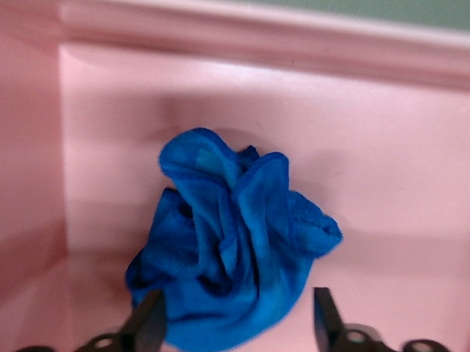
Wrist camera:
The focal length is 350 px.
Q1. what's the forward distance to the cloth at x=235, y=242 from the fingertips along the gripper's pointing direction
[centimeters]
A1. It's 4 cm.

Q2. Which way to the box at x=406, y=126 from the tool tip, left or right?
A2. Hmm, right.

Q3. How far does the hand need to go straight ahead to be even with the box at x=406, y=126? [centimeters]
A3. It's 6 cm.

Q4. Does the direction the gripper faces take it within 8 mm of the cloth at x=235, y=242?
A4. No.

